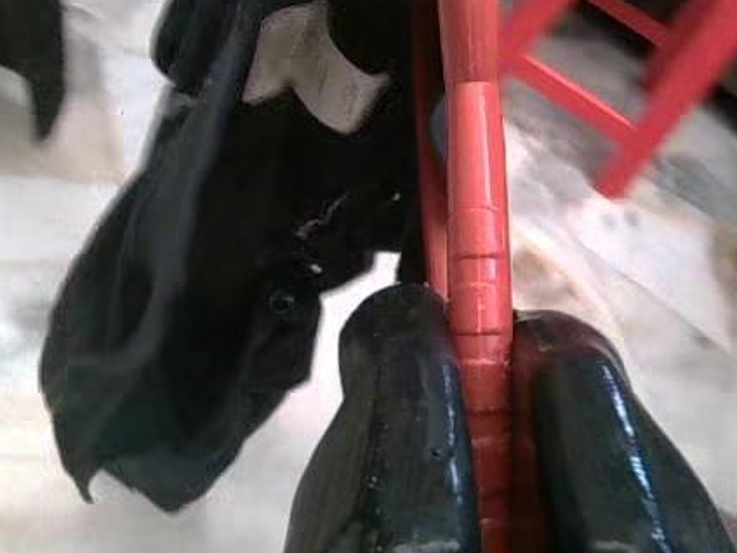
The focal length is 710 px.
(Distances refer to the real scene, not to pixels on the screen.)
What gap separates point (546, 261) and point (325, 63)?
35.68 inches

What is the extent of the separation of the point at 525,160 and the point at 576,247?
170 millimetres

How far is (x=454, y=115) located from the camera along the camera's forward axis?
92 millimetres

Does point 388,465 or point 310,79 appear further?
point 310,79

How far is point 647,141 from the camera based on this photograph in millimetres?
1053

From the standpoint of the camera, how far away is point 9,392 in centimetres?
72.2

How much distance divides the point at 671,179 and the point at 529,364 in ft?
4.151

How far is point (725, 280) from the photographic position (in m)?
1.130

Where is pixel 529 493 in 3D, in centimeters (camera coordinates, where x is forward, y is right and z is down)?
(7.1, 1.6, 2.2)

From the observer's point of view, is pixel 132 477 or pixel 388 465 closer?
pixel 388 465

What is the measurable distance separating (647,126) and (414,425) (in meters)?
1.084

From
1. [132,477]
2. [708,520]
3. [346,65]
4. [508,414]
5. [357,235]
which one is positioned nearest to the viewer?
[708,520]

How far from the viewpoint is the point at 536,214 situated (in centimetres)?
107.1

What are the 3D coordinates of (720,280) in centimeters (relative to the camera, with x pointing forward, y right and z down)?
(112.5, 58.1, 0.8)

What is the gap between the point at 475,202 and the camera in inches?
3.53

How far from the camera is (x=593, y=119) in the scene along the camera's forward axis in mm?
1068

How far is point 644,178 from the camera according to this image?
47.03 inches

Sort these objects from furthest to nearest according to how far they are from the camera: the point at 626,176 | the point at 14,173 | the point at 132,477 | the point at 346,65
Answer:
the point at 626,176
the point at 14,173
the point at 132,477
the point at 346,65

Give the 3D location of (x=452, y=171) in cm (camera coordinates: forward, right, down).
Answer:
(9.2, 1.1, -1.4)

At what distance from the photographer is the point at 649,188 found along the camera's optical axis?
1182 mm

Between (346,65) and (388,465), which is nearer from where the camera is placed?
(388,465)
